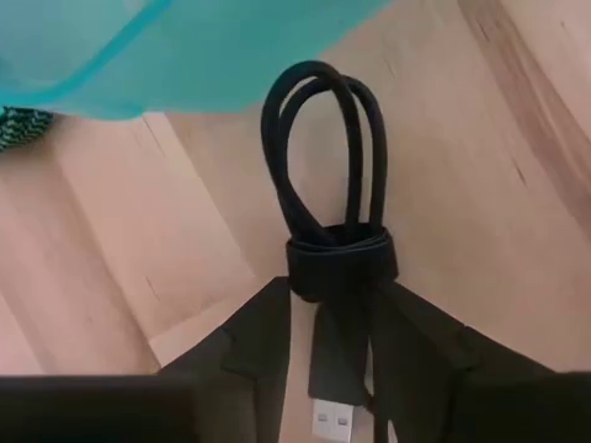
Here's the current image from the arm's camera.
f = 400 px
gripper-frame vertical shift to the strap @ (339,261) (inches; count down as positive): -0.5
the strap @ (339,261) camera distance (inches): 3.8
